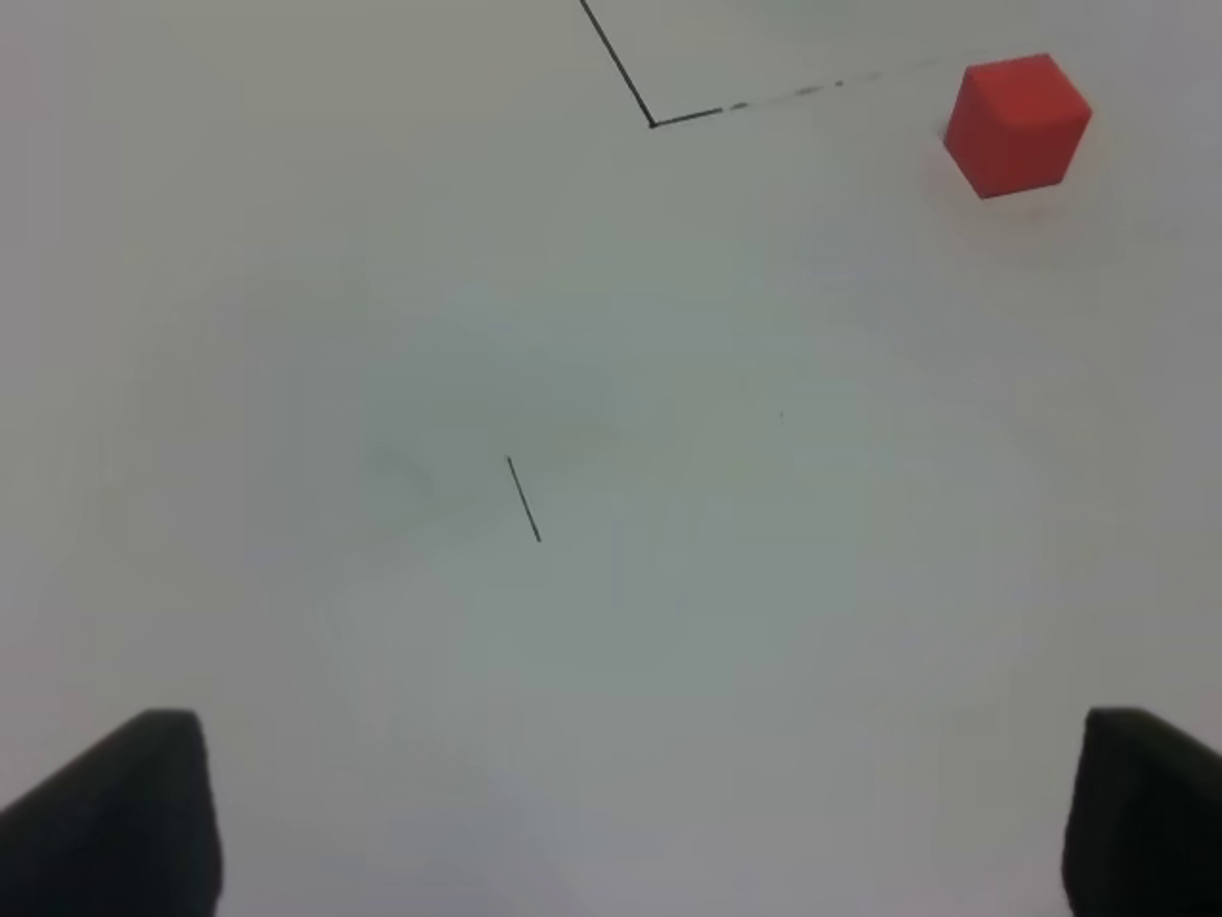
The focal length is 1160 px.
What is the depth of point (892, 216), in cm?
49.2
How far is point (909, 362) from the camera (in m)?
0.448
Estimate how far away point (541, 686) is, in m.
0.374
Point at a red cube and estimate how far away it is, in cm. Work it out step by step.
Location: (1020, 125)
Opposite edges: (943, 138), (1091, 112)
Size in pixels = √((1091 − 943)² + (138 − 112)²) = 150 px
True size ≈ 6.1 cm
Distance from the camera = focal length × true size / size in pixels = 1160 × 6.1 / 150 = 47.2 cm
